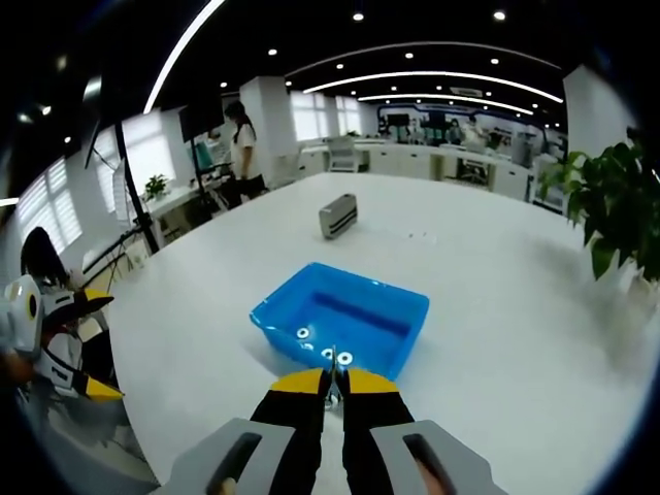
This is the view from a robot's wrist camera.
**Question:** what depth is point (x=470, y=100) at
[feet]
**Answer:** 11.1

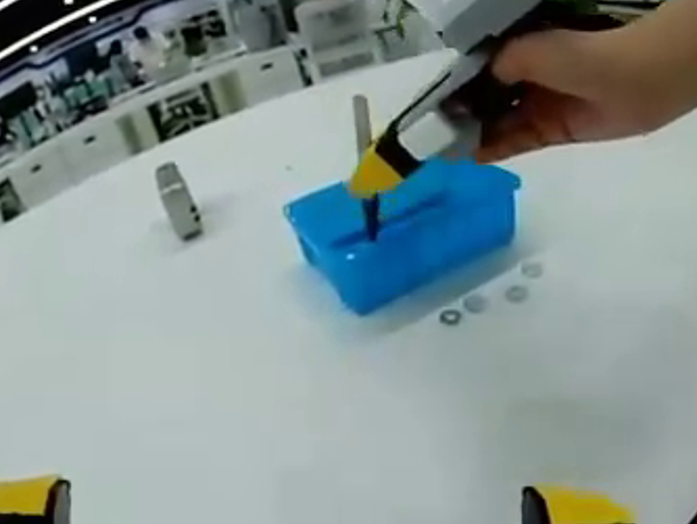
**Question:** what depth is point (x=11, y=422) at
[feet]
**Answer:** 0.9

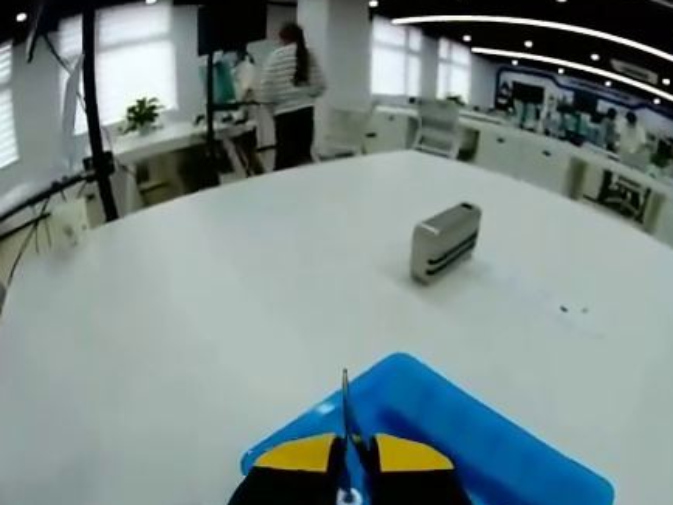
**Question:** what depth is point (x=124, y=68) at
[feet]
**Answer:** 9.9

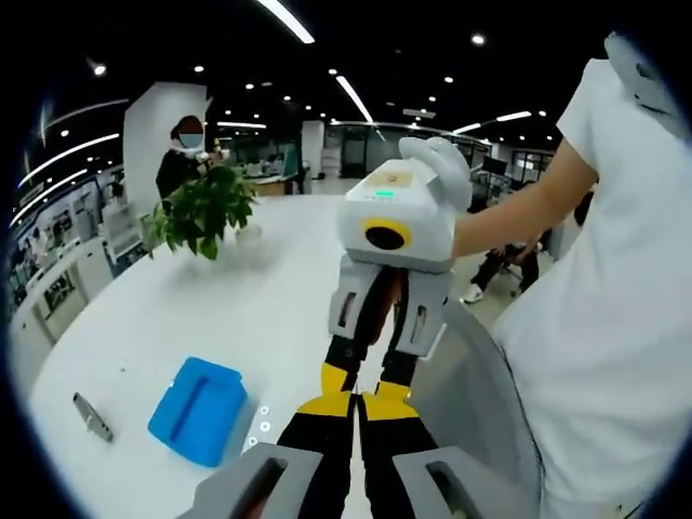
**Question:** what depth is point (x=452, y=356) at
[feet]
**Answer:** 1.0

